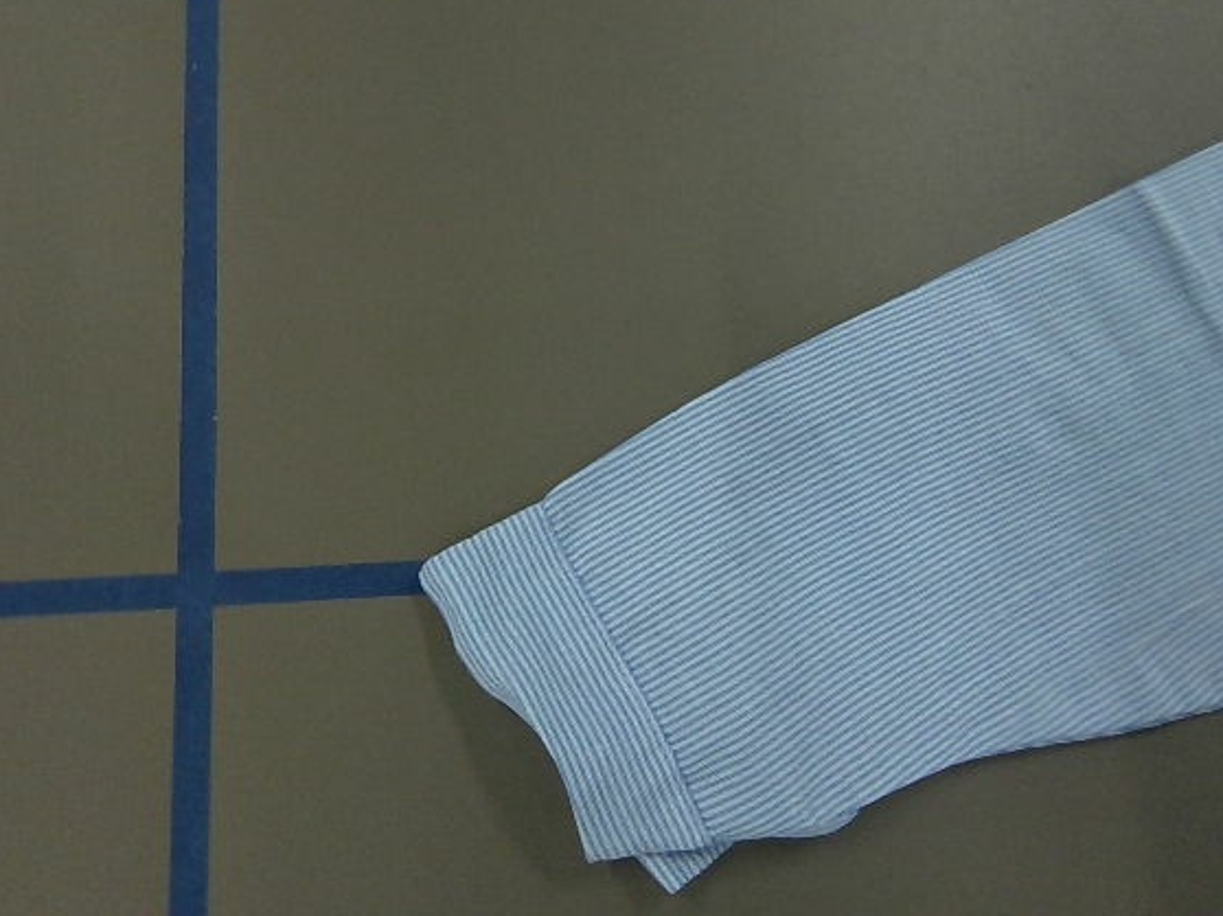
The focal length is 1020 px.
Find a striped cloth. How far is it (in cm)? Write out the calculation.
Position in the image: (980, 522)
Endpoints: (846, 323), (1045, 743)
Span in pixels = sqrt((1045 - 846)^2 + (743 - 323)^2) = 465 px
Physical span ≈ 14.2 cm
Distance = focal length * physical span / span in pixels = 1020 * 14.2 / 465 = 31.1 cm
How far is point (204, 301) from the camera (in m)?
0.305
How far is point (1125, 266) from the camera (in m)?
0.350
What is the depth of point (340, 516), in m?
0.297
